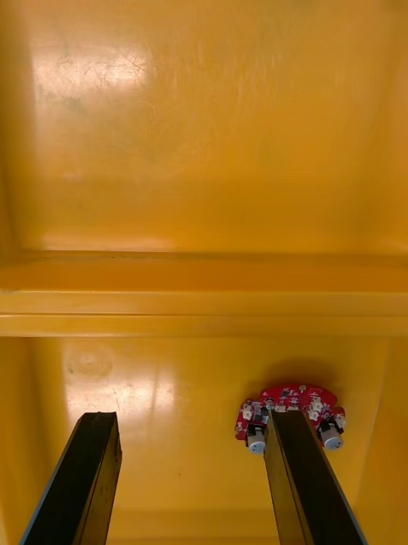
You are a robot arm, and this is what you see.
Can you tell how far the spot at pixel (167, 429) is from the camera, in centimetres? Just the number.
29.9
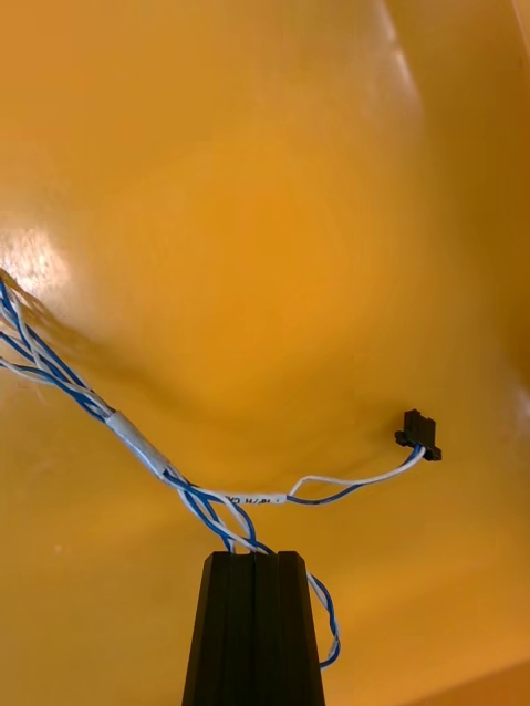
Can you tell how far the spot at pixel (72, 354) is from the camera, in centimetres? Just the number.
11.3
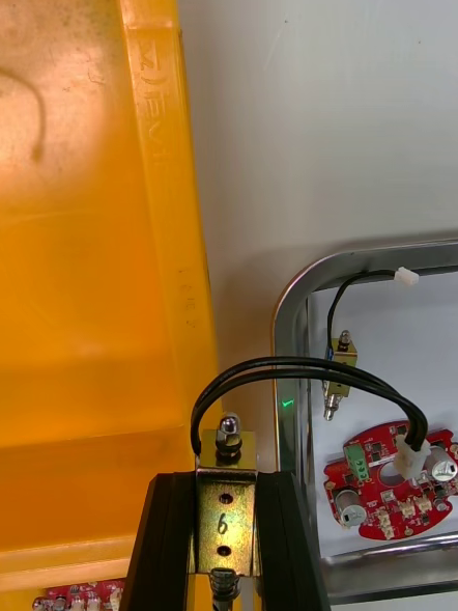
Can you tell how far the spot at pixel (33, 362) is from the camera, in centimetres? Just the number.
22.4
